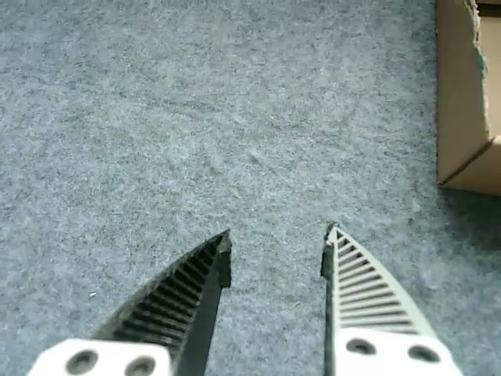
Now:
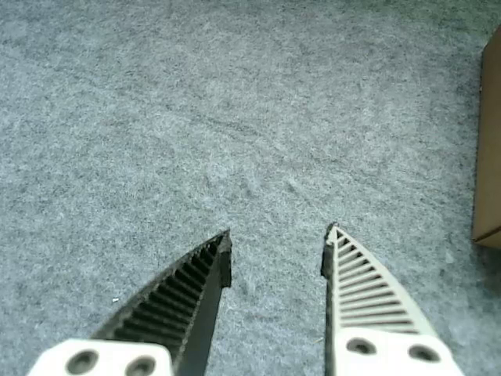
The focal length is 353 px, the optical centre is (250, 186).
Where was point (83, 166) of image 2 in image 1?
[43, 167]
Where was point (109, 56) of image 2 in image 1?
[55, 49]
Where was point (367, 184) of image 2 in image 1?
[330, 145]
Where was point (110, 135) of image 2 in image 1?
[66, 131]
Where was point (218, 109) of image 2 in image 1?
[172, 89]
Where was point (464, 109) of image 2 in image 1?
[421, 55]
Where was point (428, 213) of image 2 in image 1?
[392, 165]
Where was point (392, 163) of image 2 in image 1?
[353, 120]
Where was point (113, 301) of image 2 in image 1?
[90, 296]
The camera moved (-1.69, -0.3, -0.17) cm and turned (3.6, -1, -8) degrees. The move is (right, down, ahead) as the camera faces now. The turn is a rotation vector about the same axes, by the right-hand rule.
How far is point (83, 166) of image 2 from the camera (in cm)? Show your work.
Match in image 1: (43, 167)
Lens distortion: small
With the camera's turn undone = (43, 167) rotated by (-3.6, 1, 8) degrees = (55, 161)
Parallax in x = 55 - 83 = -28 px
Pixels from centre = 55 - 250 = -195 px
Depth = (focal length * move right - pixels from centre * move ahead) / parallax = (353 * (-1.69) - (-195) * (-0.17)) / (-28) = (-596.57 - 33.15) / (-28) = -629.72 / (-28) = 22.5 cm
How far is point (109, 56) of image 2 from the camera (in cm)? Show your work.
Match in image 1: (55, 49)
Lens distortion: small
With the camera's turn undone = (55, 49) rotated by (-3.6, 1, 8) degrees = (86, 51)
Parallax in x = 86 - 109 = -23 px
Pixels from centre = 86 - 250 = -164 px
Depth = (focal length * move right - pixels from centre * move ahead) / parallax = (353 * (-1.69) - (-164) * (-0.17)) / (-23) = (-596.57 - 27.88) / (-23) = -624.45 / (-23) = 27.2 cm
